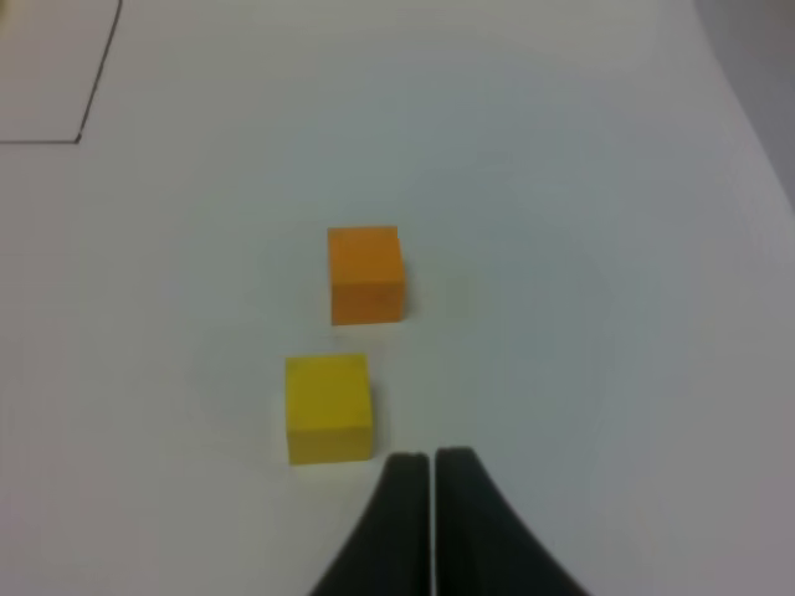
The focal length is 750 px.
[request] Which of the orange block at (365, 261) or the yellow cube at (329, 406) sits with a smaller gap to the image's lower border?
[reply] the yellow cube
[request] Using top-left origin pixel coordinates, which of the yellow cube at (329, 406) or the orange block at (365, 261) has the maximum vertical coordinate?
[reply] the yellow cube
